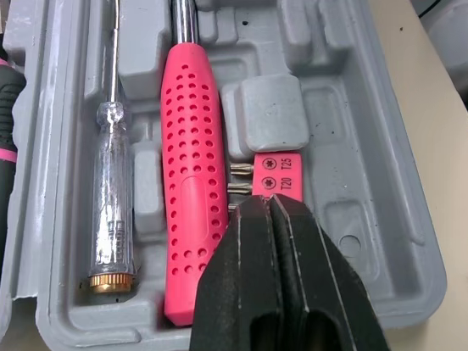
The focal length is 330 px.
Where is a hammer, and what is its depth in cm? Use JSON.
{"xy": [193, 170], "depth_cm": 11.2}
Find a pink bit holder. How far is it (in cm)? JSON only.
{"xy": [275, 174], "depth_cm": 11.5}
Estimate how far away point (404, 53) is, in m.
0.160
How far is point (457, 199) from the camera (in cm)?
13.0
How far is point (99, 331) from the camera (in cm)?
9.5
